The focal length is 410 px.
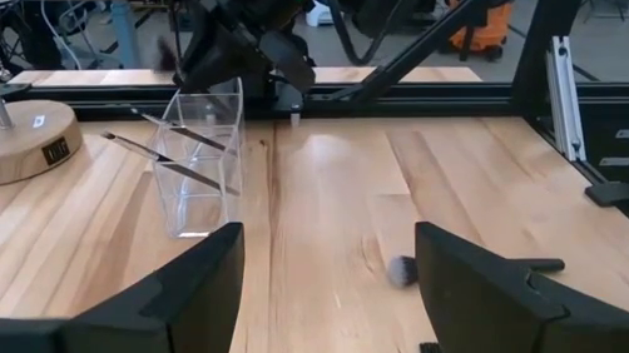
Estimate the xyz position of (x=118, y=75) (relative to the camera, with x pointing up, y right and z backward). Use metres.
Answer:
(0.158, -0.308, -0.616)

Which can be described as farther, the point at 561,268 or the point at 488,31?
the point at 488,31

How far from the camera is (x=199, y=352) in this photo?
70 millimetres

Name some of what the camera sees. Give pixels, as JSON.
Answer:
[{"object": "clear holder", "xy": [197, 164]}]

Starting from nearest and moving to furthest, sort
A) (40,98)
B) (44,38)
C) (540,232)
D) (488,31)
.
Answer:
(540,232)
(40,98)
(44,38)
(488,31)

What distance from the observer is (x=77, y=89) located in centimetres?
54.9

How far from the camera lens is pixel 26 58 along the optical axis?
1.642 m

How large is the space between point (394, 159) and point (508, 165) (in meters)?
0.126

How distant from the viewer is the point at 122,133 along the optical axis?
0.489 meters

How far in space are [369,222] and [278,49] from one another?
172 millimetres

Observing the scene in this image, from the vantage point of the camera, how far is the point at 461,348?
8.4 cm

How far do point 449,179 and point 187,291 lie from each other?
15.89 inches

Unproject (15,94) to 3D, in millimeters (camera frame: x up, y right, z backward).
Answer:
(113, -411, -531)

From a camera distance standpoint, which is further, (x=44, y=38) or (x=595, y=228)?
(x=44, y=38)

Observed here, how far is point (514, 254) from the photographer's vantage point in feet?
1.148

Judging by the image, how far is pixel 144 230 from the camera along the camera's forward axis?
0.352 m

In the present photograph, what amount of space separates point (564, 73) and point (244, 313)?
1.508 ft

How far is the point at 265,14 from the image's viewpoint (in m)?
0.329
